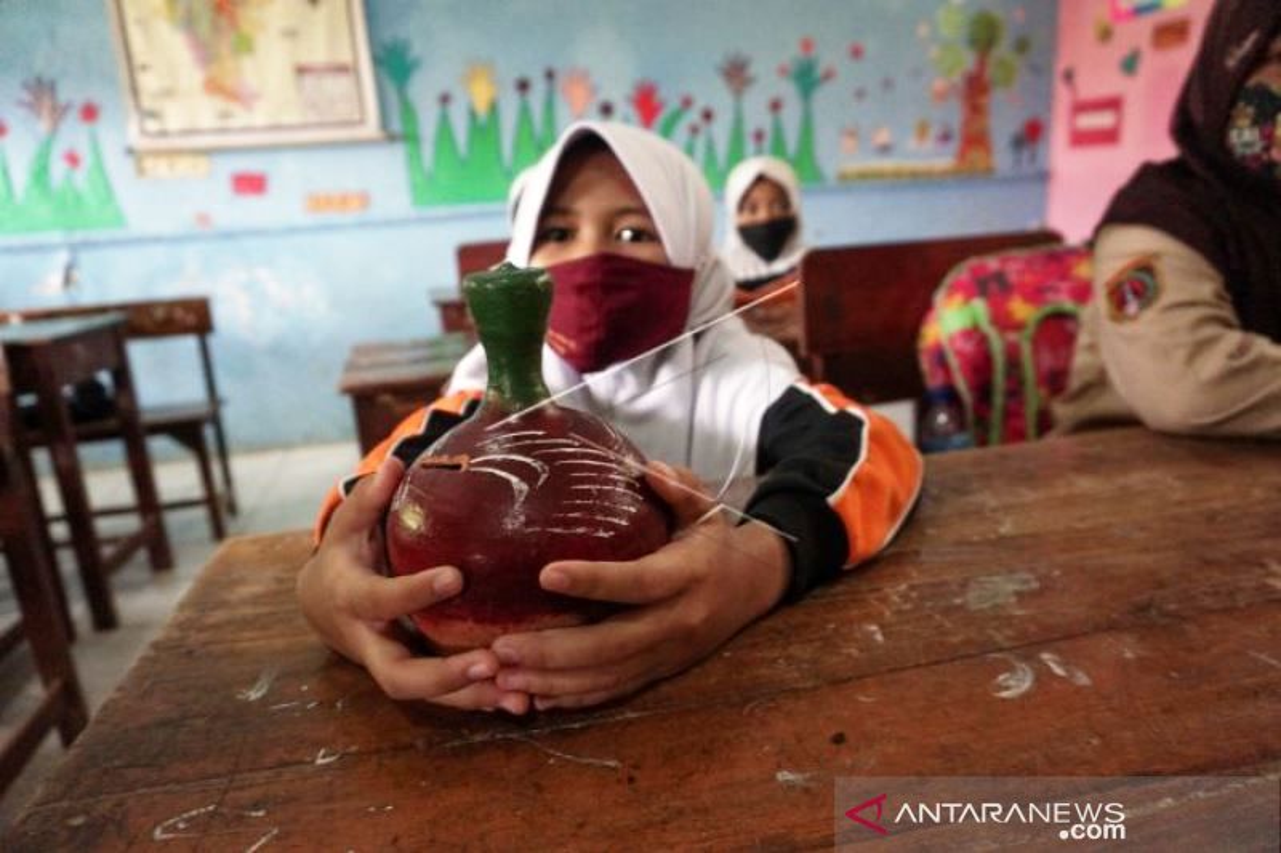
For the red clay piggy bank near (x=518, y=485), the width is 15cm.
The true width of the patterned backpack near (x=1006, y=338) is 30cm.
From the image, the width of the face mask near (x=615, y=309) is estimated at 12cm.
Out of the patterned backpack near (x=1006, y=338) and the orange and black jacket near (x=796, y=472), the one further from the camera is the patterned backpack.
